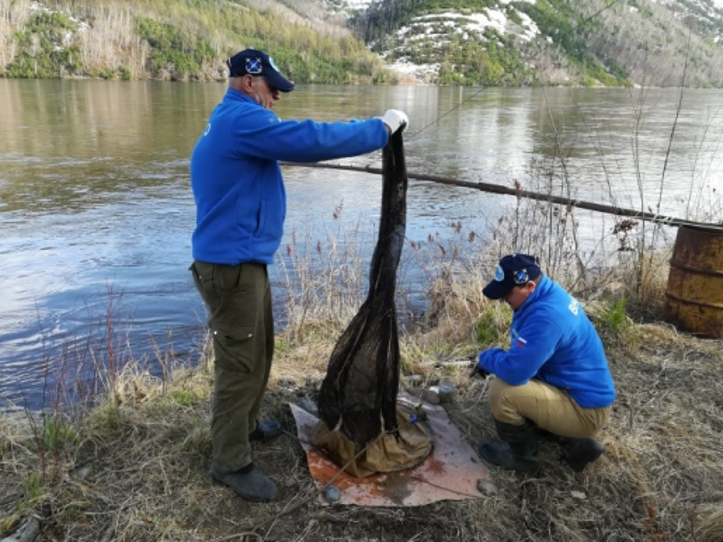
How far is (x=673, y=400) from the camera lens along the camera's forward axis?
13.7 feet

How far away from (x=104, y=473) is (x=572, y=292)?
15.4 feet

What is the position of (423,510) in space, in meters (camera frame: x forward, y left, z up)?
(3.08, -0.32, -1.23)

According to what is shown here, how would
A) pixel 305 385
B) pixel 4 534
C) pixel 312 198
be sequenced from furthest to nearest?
pixel 312 198, pixel 305 385, pixel 4 534

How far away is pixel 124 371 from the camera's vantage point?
15.1 feet

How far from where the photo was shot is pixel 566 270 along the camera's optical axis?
674cm

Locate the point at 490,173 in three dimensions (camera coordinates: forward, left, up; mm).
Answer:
(16292, -3515, 2656)

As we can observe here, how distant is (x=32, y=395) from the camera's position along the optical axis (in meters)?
5.43

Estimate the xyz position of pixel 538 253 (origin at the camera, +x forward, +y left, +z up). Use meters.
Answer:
(6.82, -2.02, 0.20)

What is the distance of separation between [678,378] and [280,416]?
300 cm

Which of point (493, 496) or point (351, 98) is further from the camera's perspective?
point (351, 98)

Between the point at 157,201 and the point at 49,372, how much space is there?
790 cm

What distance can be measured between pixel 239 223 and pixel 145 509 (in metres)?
1.48

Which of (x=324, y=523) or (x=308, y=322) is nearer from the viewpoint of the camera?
(x=324, y=523)

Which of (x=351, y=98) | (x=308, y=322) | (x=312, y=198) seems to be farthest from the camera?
(x=351, y=98)

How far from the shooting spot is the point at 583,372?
10.8 feet

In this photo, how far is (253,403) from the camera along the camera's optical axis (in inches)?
129

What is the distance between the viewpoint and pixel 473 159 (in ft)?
61.1

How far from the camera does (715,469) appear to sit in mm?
3414

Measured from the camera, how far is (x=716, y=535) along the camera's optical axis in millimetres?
2805

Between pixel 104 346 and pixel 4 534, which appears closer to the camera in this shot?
pixel 4 534

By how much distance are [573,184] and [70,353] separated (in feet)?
36.6

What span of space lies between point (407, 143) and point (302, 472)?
18575 millimetres
